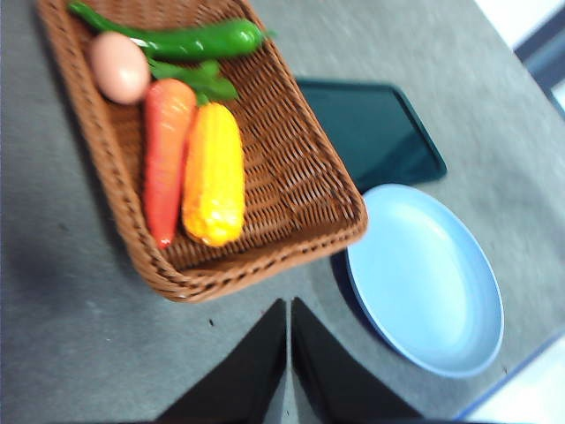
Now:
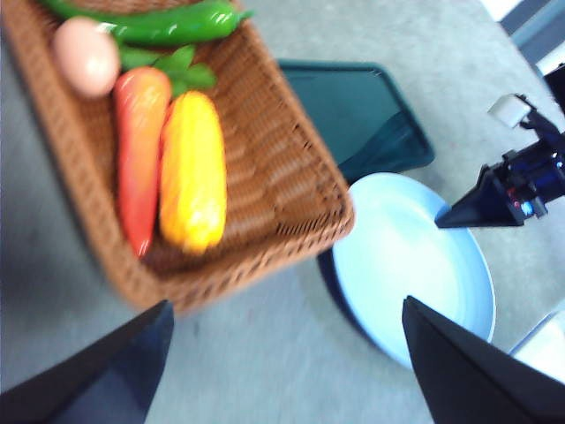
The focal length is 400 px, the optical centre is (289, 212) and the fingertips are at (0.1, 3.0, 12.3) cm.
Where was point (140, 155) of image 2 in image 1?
[166, 157]
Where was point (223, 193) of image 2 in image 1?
[242, 196]
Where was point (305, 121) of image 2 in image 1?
[320, 132]
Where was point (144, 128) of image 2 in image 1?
[170, 133]
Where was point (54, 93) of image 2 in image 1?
[90, 97]
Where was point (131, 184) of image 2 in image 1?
[156, 183]
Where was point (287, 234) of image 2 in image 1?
[301, 235]
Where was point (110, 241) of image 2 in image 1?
[136, 233]
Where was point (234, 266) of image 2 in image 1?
[251, 261]
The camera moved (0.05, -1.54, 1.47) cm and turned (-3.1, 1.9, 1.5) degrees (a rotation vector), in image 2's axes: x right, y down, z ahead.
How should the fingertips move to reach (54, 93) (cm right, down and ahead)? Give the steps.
In image 1: (90, 97)
Lens distortion: small
Corrected for the turn = (90, 97) rotated by (3.1, -1.9, -1.5) degrees = (66, 77)
Disparity in y = 77 - 93 = -16 px
Pixels from centre = 77 - 212 = -135 px
Depth = (focal length * move down - pixels from centre * move ahead) / disparity = (400 * (-1.54) - (-135) * 1.47) / (-16) = (-616 - (-198.45)) / (-16) = -417.55 / (-16) = 26.1 cm
Right of the camera = (x - centre x) * depth / focal length = (54 - 289) * 26.1 / 400 = -15.3 cm
Down from the camera = (y - centre y) * depth / focal length = (93 - 212) * 26.1 / 400 = -7.8 cm
From the fingertips = (right, down, depth) - fingertips = (-15.3, -7.8, 26.1) - (0.1, 3.0, 12.3) = (-15.4, -10.8, 13.8) cm
Between the fingers? no
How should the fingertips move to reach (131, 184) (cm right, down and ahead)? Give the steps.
In image 1: (156, 183)
Lens distortion: small
Corrected for the turn = (156, 183) rotated by (3.1, -1.9, -1.5) degrees = (139, 164)
Disparity in y = 164 - 184 = -20 px
Pixels from centre = 164 - 212 = -48 px
Depth = (focal length * move down - pixels from centre * move ahead) / disparity = (400 * (-1.54) - (-48) * 1.47) / (-20) = (-616 - (-70.56)) / (-20) = -545.44 / (-20) = 27.3 cm
Right of the camera = (x - centre x) * depth / focal length = (131 - 289) * 27.3 / 400 = -10.8 cm
Down from the camera = (y - centre y) * depth / focal length = (184 - 212) * 27.3 / 400 = -1.9 cm
From the fingertips = (right, down, depth) - fingertips = (-10.8, -1.9, 27.3) - (0.1, 3.0, 12.3) = (-10.9, -4.9, 15.0) cm
Between the fingers? no
